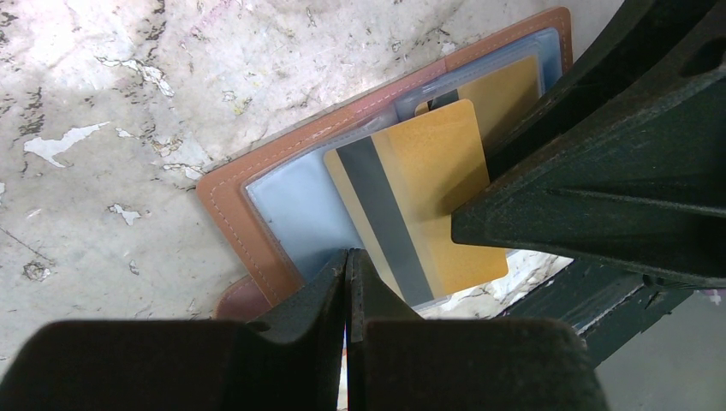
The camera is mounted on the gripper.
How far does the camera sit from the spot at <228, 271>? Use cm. Roughly 13.7 cm from the viewpoint.
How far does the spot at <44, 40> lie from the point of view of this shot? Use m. About 0.093 m.
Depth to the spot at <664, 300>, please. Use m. About 0.300 m from the camera.
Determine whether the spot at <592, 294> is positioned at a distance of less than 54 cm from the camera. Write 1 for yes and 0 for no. 1
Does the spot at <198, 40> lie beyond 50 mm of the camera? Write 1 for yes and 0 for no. 1
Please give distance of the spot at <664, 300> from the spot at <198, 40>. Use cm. About 37.1 cm, straight-line.
